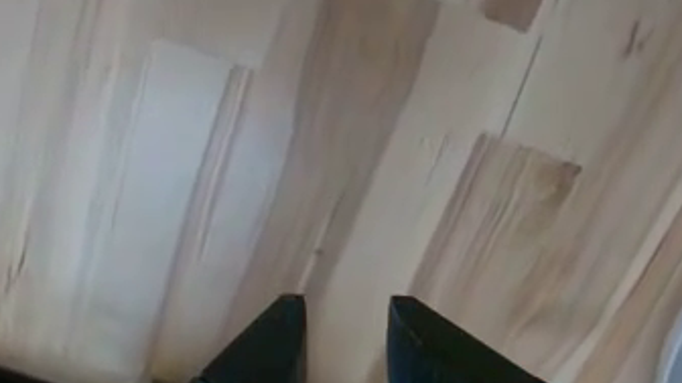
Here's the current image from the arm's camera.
point [331, 71] depth value: 255 mm.
point [518, 254] camera depth: 281 mm.
depth at point [575, 96]: 259 mm.
foreground pick, point [80, 339] vs point [571, 5]: Point [571, 5].
point [425, 138] depth from viewpoint: 264 mm.
estimated depth of point [382, 201]: 273 mm.
point [575, 96] / point [518, 254] distance: 68 mm.
